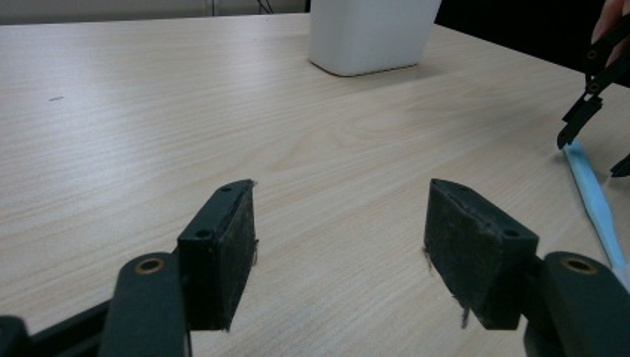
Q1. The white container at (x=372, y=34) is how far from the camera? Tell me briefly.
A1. That's 12 in.

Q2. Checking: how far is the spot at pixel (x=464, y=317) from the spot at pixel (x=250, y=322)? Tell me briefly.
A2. Just about 3 in.

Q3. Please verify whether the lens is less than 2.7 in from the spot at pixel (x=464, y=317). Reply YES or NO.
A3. NO.

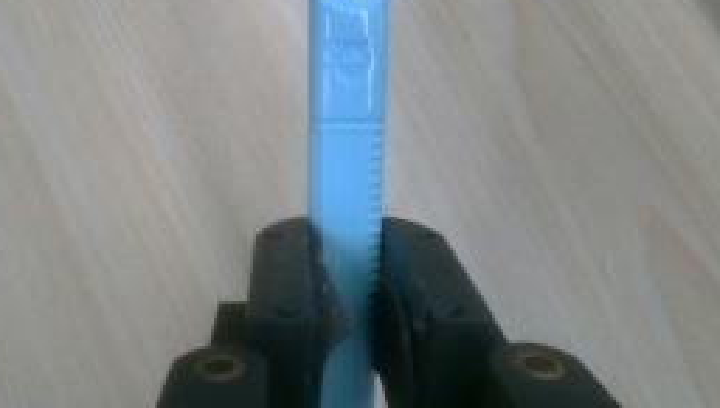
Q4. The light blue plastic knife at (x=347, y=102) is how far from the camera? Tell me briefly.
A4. That's 3 in.

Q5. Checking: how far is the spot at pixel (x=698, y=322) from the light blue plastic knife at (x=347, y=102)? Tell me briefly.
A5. Just about 5 in.

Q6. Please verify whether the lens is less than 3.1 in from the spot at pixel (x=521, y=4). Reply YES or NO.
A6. NO.

